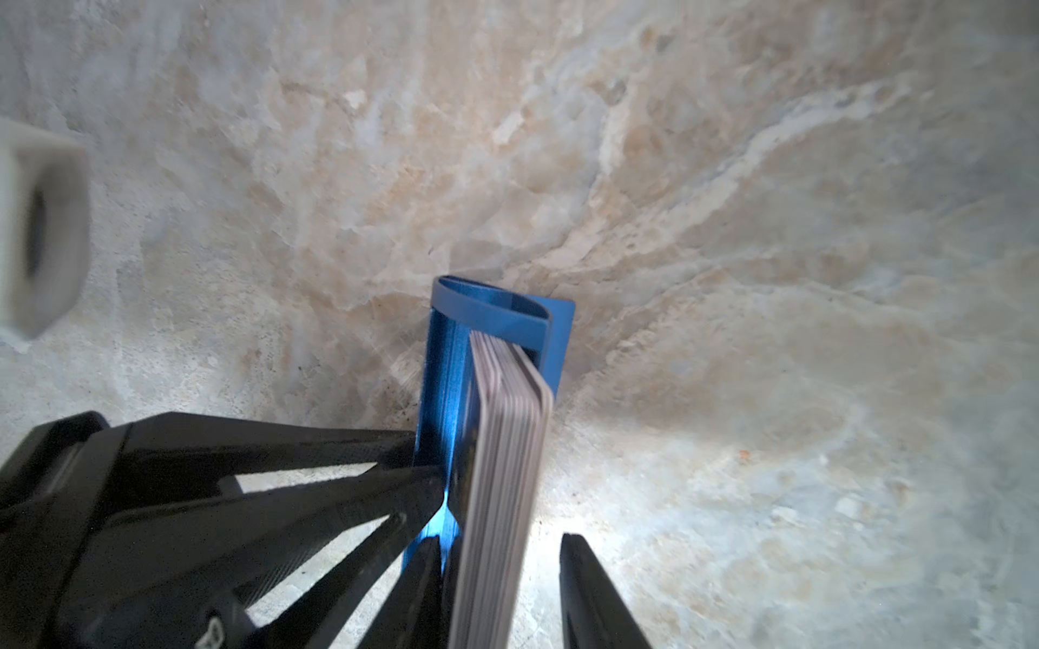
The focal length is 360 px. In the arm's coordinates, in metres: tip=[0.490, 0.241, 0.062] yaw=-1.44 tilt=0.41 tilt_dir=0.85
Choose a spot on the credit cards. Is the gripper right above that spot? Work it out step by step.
Credit cards: at (506, 449)
Where the gripper would land: (496, 559)
Gap right in the image: about 0.008 m
Gap up in the image: about 0.037 m
Image right, in the arm's axes = (cos(yaw), sin(yaw)) = (cos(-1.44), sin(-1.44)) = (0.130, -0.991)
Image up, in the arm's axes = (-sin(yaw), cos(yaw)) = (0.991, 0.130)
Move = gap right * image right + gap up * image up = 0.008 * (0.130, -0.991) + 0.037 * (0.991, 0.130) = (0.038, -0.003) m
New position = tip + move = (0.490, 0.241) + (0.038, -0.003) = (0.528, 0.238) m
Length of the move = sqrt(0.038^2 + (-0.003)^2) = 0.038 m
Lined up (within 0.02 m)? 0.038 >= 0.02, so no
